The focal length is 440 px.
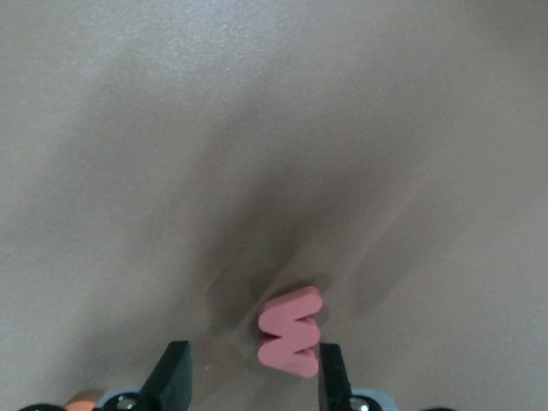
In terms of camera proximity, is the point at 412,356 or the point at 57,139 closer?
the point at 57,139

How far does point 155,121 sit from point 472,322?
0.151 m

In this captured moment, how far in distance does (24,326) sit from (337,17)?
0.160 meters

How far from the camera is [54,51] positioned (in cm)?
14.7

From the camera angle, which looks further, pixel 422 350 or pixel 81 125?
pixel 422 350

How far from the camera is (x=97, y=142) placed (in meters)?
0.154

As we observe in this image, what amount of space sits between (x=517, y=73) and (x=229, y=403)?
17.2 centimetres

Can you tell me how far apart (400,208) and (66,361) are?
0.141m

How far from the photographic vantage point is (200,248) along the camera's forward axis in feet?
0.544

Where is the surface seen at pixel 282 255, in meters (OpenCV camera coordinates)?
(0.003, 0.019, 0.169)

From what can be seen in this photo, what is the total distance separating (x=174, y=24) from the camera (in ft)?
0.489

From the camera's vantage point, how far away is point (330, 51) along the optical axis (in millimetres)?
155

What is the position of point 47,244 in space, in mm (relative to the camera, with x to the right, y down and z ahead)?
(-82, 14, 160)

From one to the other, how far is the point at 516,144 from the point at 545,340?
9.0 cm

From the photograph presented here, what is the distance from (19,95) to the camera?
0.489ft

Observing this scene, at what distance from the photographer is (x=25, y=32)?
0.145 metres

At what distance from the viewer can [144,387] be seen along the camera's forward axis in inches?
4.98

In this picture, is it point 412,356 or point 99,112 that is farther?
point 412,356

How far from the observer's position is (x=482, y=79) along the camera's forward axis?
6.38 inches

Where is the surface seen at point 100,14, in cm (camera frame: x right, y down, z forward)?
(-5.7, -6.3, 14.6)

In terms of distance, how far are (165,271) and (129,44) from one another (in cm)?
8.1
